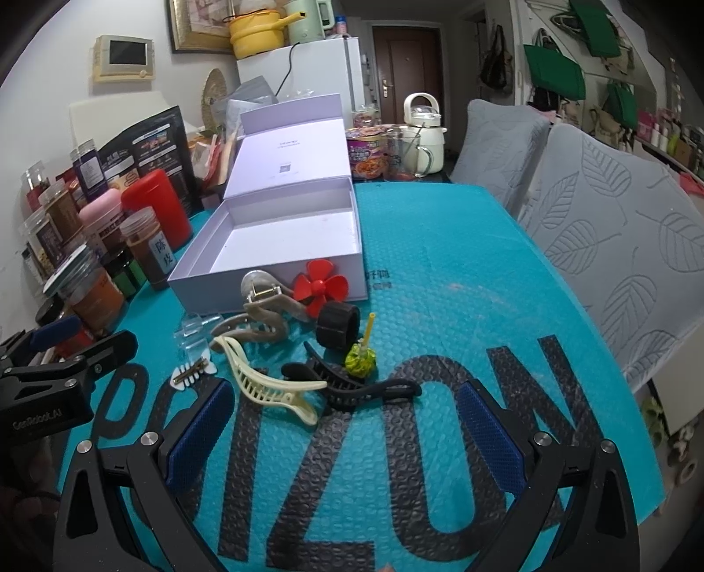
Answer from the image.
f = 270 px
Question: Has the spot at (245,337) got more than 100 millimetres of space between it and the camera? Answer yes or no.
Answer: Yes.

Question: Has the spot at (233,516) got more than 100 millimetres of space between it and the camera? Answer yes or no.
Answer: Yes.

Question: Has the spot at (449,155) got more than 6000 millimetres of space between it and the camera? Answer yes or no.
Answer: No.

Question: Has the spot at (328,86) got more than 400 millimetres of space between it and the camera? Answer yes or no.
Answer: Yes.

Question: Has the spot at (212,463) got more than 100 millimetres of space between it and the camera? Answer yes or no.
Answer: Yes.

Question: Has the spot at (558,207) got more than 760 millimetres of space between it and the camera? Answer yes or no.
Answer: No.

